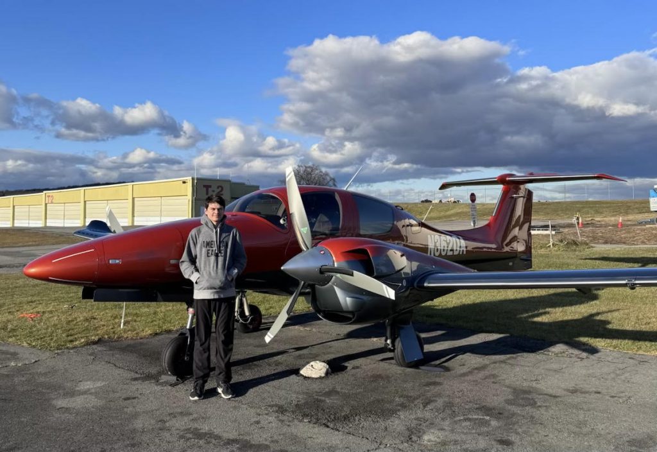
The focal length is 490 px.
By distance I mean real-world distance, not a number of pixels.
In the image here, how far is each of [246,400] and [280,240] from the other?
252 cm

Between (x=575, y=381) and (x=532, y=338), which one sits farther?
(x=532, y=338)

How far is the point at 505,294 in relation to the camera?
12328 millimetres

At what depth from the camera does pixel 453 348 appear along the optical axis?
7363 mm

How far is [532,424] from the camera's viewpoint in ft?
14.7

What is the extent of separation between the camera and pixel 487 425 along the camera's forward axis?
4457 millimetres

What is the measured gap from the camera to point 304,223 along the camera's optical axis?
634cm

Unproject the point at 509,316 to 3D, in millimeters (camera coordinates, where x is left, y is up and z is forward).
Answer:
(-3568, -1787, 9656)

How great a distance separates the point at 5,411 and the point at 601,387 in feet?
20.5

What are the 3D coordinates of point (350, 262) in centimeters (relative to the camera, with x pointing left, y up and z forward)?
(-26, -43, 578)

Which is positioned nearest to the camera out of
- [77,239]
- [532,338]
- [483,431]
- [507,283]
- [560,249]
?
[483,431]

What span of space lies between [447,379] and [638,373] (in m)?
2.36

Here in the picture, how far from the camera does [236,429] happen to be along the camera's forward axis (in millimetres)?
4336

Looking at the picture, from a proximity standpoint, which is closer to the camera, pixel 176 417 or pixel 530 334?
pixel 176 417

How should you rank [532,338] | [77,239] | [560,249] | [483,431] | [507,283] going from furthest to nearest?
[77,239], [560,249], [532,338], [507,283], [483,431]

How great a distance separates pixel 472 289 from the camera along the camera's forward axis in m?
5.85

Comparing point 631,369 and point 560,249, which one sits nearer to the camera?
point 631,369

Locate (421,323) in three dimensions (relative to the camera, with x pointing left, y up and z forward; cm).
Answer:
(-175, -182, 920)

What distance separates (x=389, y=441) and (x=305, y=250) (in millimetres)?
2769

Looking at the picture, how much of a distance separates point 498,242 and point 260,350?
5.66 meters

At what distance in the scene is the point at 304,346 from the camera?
7.50 metres

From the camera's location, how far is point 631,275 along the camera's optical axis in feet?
17.0

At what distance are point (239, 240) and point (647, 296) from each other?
10.3 meters
